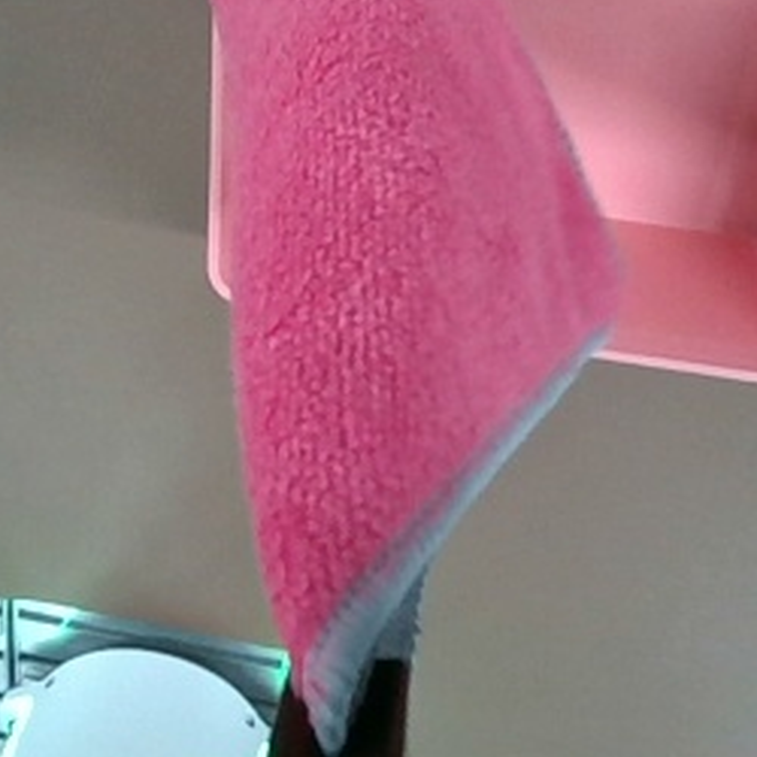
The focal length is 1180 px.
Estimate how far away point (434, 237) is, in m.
0.162
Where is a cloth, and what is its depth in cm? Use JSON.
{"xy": [380, 298], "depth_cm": 15.5}
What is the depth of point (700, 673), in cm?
67.0
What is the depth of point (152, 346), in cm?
58.5
